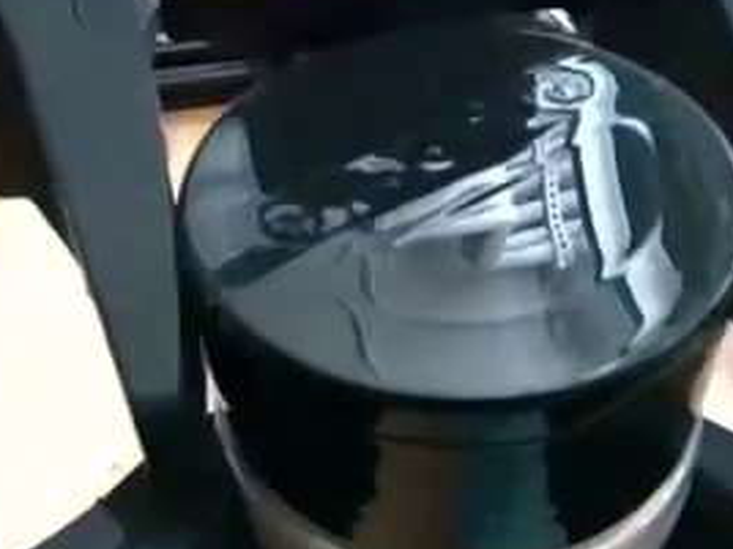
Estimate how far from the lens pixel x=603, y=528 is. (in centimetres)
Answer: 7.2 cm
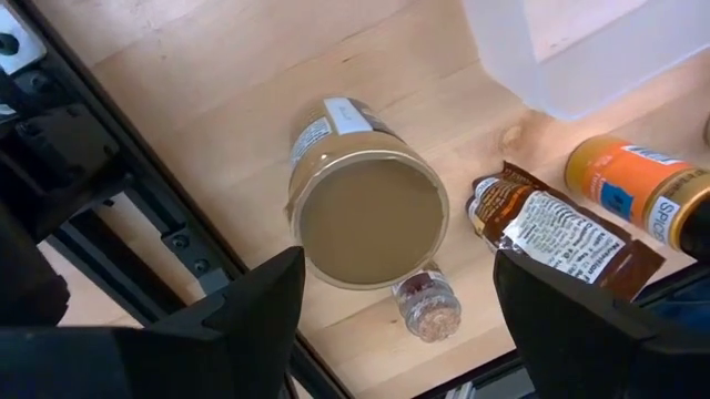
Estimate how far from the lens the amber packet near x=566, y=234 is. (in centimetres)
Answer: 19.0 cm
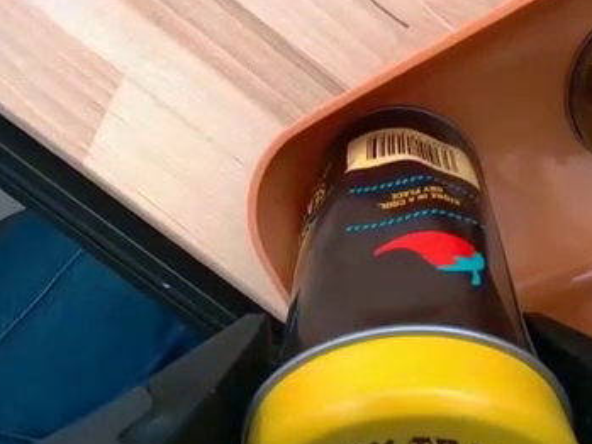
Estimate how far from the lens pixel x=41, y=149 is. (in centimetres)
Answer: 23.6 cm
